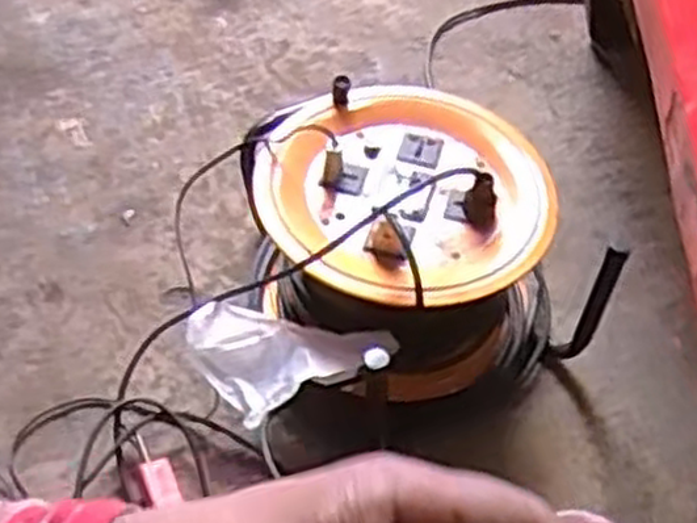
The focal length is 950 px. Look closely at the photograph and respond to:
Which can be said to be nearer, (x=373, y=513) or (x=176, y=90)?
(x=373, y=513)

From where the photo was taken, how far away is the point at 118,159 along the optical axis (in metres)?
1.212

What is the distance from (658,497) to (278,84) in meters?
0.739

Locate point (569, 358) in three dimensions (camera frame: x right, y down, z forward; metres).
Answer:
(0.230, 0.101, 1.007)

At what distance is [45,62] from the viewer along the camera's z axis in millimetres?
1325

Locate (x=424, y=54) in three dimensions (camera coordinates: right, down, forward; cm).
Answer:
(10.7, -29.1, 134.8)

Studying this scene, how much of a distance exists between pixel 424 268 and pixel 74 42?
2.388ft

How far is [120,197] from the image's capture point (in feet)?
3.803

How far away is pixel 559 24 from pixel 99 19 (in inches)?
26.87

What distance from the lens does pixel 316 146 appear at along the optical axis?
0.921 metres

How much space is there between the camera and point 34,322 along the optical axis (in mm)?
1029

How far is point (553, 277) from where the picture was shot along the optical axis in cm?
109.4

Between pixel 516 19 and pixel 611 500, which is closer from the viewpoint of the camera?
pixel 611 500

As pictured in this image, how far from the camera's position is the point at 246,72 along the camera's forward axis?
1.339 metres

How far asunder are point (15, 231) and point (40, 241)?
34 millimetres

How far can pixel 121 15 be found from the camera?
4.612 ft

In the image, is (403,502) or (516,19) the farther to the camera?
(516,19)

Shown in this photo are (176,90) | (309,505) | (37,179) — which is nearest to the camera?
(309,505)

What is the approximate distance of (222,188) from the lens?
1.154 meters

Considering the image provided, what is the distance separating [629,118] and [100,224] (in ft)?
2.339

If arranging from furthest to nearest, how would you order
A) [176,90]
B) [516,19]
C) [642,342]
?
[516,19], [176,90], [642,342]

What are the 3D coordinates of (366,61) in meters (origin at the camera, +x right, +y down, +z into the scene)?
(0.026, -0.283, 1.351)

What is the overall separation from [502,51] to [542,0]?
152 mm
